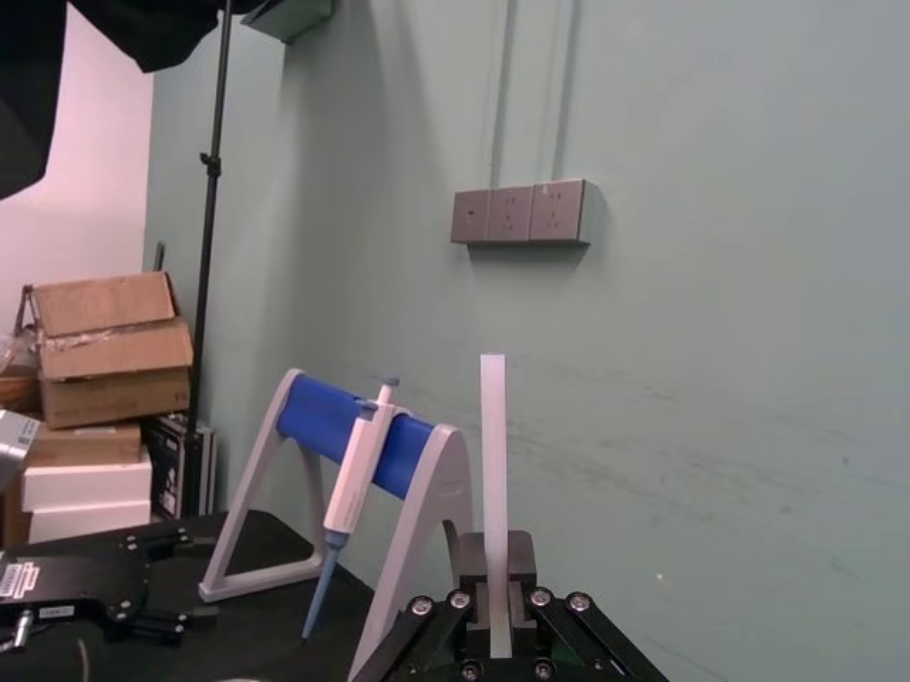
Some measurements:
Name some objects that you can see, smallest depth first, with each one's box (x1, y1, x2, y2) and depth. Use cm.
- white pipette: [301, 378, 405, 641], 50.3 cm
- wall power socket: [451, 179, 606, 246], 79.2 cm
- white box: [28, 500, 151, 543], 153.2 cm
- white box: [21, 449, 152, 512], 153.9 cm
- brown cardboard box: [3, 473, 31, 550], 154.0 cm
- brown cardboard box: [26, 423, 141, 467], 163.4 cm
- brown cardboard box: [28, 273, 192, 429], 166.8 cm

